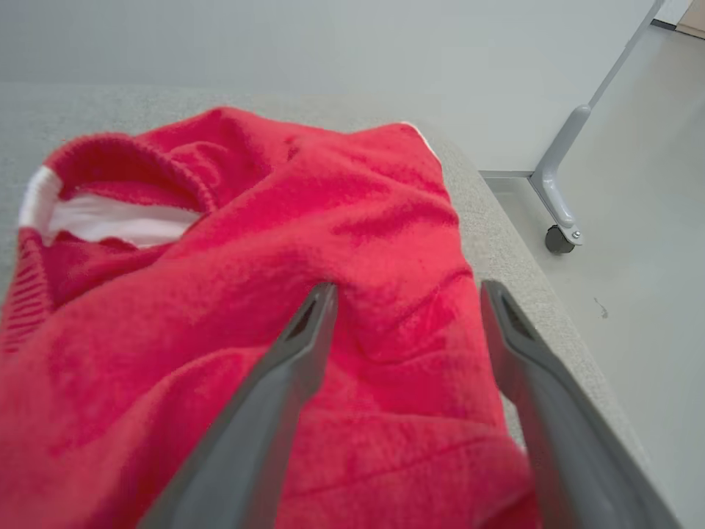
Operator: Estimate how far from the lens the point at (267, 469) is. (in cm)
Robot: 6.7 cm
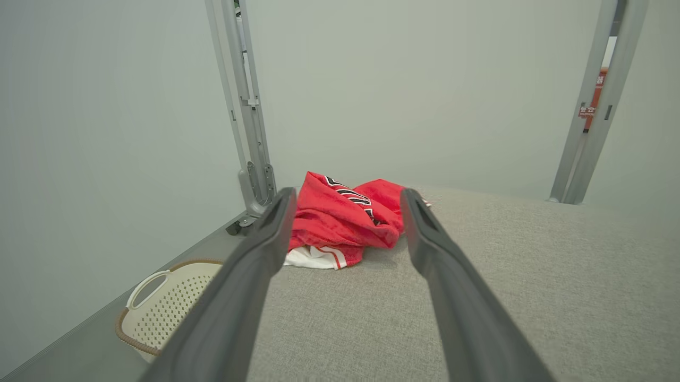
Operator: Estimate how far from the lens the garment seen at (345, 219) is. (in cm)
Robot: 32.4 cm
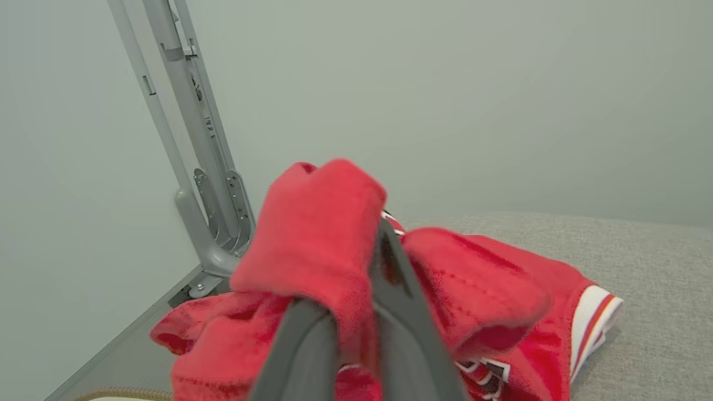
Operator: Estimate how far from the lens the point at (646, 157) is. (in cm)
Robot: 60.7 cm
